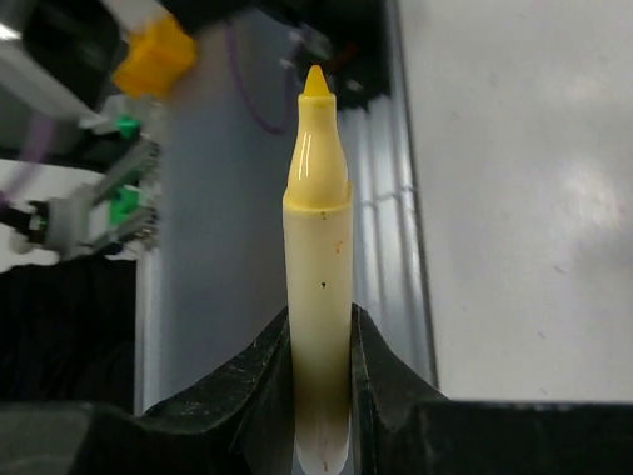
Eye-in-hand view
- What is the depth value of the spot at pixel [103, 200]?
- About 98.8 cm.
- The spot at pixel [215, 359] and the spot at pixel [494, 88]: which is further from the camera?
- The spot at pixel [215, 359].
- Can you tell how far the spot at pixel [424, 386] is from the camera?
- About 8.8 cm.
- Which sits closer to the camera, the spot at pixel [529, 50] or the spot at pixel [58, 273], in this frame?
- The spot at pixel [529, 50].
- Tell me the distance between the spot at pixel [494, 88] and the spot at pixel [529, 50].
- About 3.6 cm.
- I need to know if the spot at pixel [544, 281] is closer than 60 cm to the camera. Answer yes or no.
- Yes.
